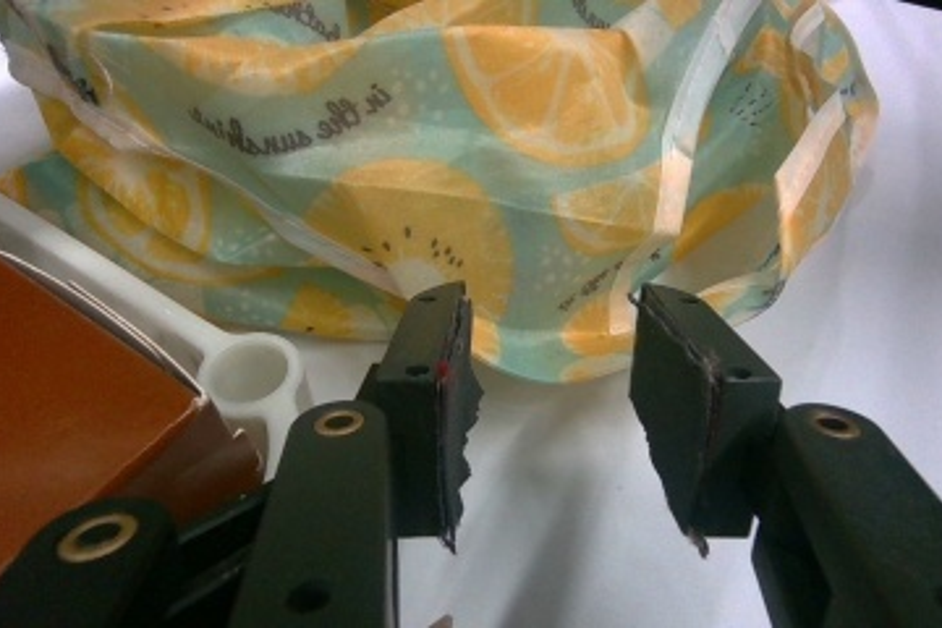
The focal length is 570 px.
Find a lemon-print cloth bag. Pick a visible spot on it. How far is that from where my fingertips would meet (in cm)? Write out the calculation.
Where the fingertips would meet: pixel (548, 352), depth ≈ 11.4 cm
Lemon-print cloth bag: pixel (469, 158), depth ≈ 10.3 cm
Ahead = object depth - fingertip depth = 10.3 - 11.4 = -1.1 cm
Right of the fingertips ≈ -1.5 cm
Down from the fingertips ≈ -3.6 cm
Total distance = √(ahead² + right² + down²) = √((-1.1)² + (-1.5)² + (-3.6)²) = 4.1 cm
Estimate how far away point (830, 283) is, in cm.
17.1
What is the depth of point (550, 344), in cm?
10.7
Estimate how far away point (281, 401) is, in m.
0.09
